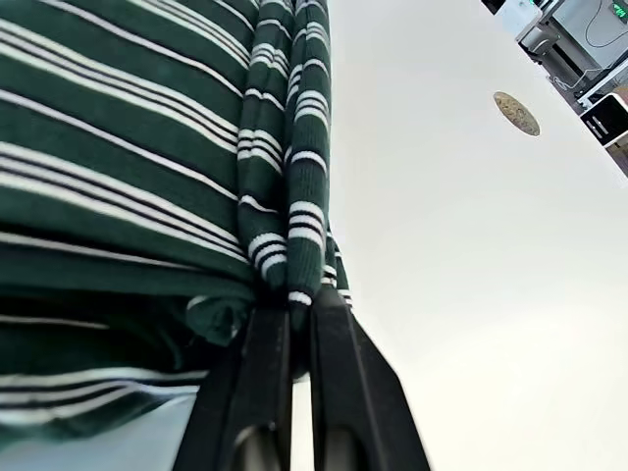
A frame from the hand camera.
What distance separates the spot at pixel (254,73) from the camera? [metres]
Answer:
0.14 m
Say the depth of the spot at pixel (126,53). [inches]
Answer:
4 in
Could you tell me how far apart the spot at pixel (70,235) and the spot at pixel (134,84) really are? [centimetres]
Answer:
7 cm
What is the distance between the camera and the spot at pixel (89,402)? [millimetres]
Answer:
77 mm
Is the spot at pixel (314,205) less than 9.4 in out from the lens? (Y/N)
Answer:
Y
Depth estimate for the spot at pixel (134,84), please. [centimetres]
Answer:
11 cm
